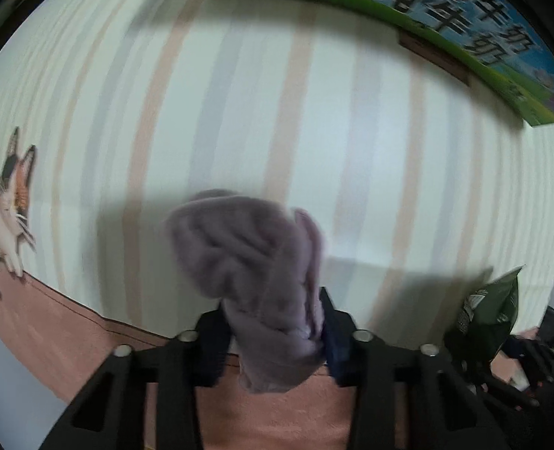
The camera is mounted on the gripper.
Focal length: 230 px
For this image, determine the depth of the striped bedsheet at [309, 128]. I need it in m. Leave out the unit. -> 0.118
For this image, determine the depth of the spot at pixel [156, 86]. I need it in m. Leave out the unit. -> 0.110
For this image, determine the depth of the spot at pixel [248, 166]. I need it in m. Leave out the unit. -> 0.119
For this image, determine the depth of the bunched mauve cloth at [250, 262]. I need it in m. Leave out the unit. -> 0.092
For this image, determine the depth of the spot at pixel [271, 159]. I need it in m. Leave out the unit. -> 0.119
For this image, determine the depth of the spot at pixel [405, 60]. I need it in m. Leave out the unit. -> 0.111
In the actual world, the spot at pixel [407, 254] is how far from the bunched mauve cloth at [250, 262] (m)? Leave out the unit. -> 0.102
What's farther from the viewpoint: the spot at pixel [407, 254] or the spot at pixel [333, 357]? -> spot at pixel [407, 254]
